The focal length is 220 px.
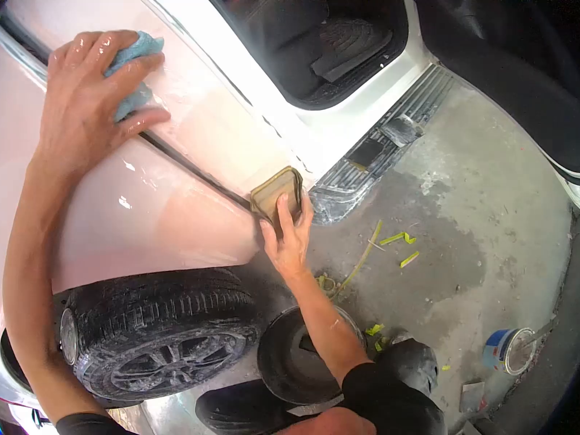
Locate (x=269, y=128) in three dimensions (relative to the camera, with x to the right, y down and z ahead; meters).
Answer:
(-0.028, -0.129, 0.301)

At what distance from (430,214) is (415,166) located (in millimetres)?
253

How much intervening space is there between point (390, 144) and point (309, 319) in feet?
1.82

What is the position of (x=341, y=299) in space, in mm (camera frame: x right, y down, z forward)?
(210, 329, 839)

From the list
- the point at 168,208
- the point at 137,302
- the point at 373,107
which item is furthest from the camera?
the point at 373,107

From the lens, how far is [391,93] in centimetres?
56.1

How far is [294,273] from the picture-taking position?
40.9 centimetres

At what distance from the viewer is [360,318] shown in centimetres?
78.1

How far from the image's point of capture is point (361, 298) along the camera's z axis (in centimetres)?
81.3

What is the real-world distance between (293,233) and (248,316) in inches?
14.64

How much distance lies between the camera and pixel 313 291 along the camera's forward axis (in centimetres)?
41.2

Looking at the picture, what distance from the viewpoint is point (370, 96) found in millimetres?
545

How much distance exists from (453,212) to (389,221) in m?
0.32

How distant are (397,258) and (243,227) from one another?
69.0 cm

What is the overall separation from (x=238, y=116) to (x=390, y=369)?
456 millimetres

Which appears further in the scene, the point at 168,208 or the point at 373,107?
the point at 373,107

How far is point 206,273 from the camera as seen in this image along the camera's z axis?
565 millimetres

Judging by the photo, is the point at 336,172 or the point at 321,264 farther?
the point at 321,264

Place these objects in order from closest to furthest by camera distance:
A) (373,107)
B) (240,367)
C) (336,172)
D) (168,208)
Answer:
(168,208) → (373,107) → (336,172) → (240,367)

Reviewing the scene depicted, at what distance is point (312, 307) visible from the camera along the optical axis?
403 mm

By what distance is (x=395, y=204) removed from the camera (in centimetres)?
92.8

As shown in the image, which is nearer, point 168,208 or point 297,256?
point 168,208

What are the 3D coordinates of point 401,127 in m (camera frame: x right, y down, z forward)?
(0.372, -0.295, 0.623)
